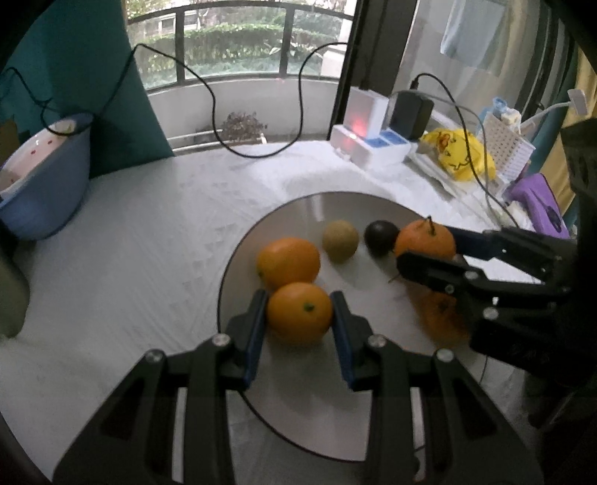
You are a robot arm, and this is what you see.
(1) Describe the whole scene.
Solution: A table with a white cover stands by a window, and a round plate on it holds several orange fruits plus a tan round item and a dark round item. A black gripper reaches over the plate from below, and another black mechanical arm comes in from the right. Behind the plate are cables, plugs and a yellow item with a face on it, with a blue basin off to the left.
(2) Does the plate seen at (239, 269) appear closer to the camera than the small orange seen at (299, 312) in this picture?
Solution: no
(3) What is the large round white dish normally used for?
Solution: Holding or serving food
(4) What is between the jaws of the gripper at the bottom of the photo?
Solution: An orange fruit
(5) Along the viewing direction, how far away is the surface at (358, 256)? No need to be exact. Reply in plain English.
Solution: About 6 inches.
(6) Nearer to camera: the surface at (197, 363), or the surface at (334, 119)? Reply in plain English.
Solution: Looks like the surface at (197, 363).
